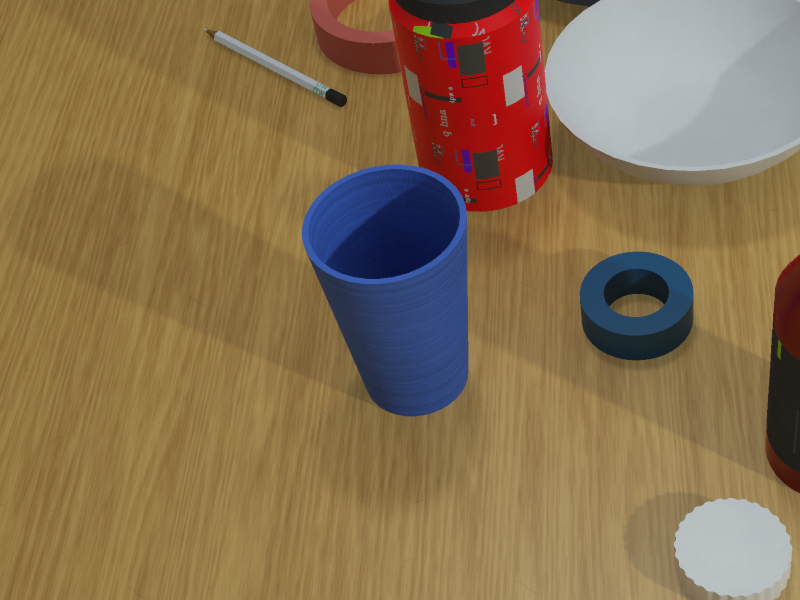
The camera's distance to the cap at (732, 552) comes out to 642 mm.
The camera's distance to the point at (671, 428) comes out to 706 mm.
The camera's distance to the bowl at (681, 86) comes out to 859 mm.
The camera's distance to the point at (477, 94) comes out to 750 mm.
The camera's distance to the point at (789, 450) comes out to 657 mm.
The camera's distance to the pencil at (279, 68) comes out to 918 mm.
